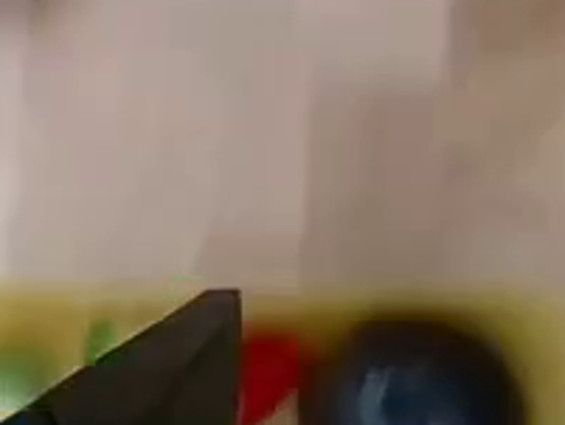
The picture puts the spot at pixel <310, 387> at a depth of 257 mm.
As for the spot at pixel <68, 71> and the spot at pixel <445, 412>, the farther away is the spot at pixel <68, 71>.
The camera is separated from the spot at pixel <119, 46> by 303 mm.
